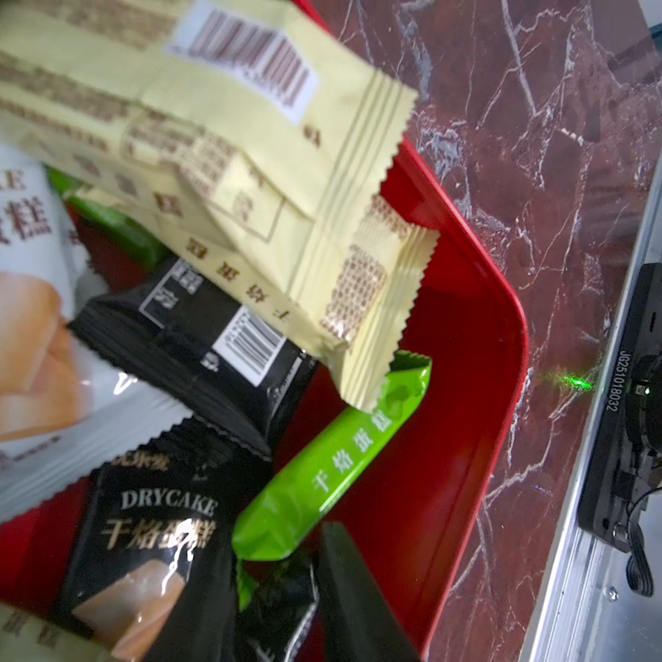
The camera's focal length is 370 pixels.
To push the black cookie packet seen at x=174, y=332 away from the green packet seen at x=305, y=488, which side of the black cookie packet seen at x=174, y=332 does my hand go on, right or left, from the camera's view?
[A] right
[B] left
[A] right
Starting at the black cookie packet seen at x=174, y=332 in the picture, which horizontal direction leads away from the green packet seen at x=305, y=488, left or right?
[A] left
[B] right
[A] left
